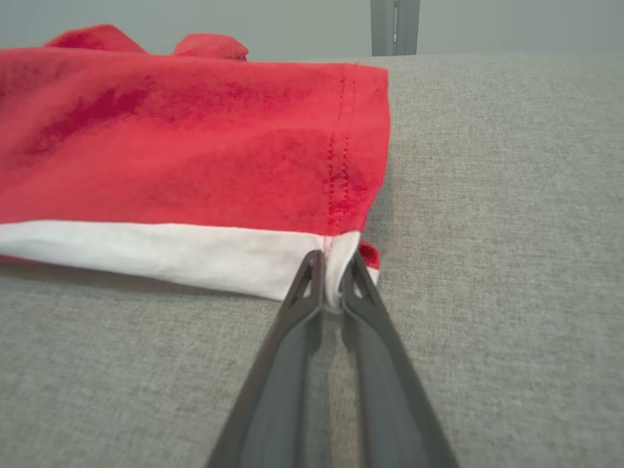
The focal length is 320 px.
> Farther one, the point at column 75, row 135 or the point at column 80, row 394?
The point at column 75, row 135.
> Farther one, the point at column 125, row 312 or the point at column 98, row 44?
The point at column 98, row 44.
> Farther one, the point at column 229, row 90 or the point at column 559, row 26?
The point at column 559, row 26.
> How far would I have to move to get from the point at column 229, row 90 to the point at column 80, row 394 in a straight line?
11.7 centimetres.
